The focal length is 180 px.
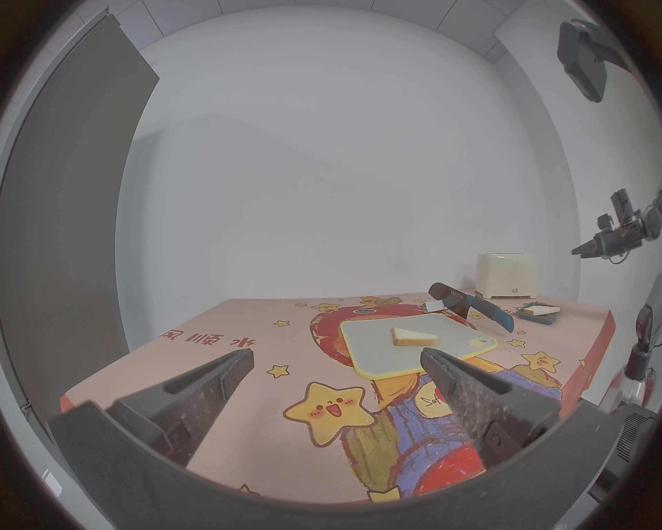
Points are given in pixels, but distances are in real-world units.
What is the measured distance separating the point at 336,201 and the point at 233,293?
505 mm

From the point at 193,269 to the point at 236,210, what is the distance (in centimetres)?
27.9

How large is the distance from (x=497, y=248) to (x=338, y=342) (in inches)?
38.19

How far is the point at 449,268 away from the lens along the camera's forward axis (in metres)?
0.70

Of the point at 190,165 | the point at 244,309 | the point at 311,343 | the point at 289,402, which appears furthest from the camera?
the point at 190,165

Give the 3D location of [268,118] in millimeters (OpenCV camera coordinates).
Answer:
(-262, -595, 582)

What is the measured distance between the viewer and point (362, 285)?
2.168ft

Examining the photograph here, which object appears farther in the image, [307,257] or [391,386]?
[307,257]

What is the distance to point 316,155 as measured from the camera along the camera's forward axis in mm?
619

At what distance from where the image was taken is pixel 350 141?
2.070 feet

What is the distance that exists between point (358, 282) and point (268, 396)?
525mm

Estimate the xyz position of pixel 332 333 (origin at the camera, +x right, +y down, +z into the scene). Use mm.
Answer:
(-1, 134, 342)

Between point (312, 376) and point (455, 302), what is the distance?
0.39 metres

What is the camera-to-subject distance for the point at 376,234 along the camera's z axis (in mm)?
661

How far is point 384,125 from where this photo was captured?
2.114 feet

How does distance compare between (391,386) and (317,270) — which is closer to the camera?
(391,386)

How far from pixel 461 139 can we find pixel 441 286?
833 mm

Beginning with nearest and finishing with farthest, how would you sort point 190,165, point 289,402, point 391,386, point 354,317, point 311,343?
1. point 289,402
2. point 391,386
3. point 311,343
4. point 354,317
5. point 190,165

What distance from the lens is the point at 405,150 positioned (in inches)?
26.04

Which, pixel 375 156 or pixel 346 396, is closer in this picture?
pixel 346 396

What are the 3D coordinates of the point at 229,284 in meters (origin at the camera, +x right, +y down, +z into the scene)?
(-0.379, 0.071, 0.605)

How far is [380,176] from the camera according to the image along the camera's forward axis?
0.65 meters

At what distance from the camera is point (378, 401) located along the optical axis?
0.16 metres
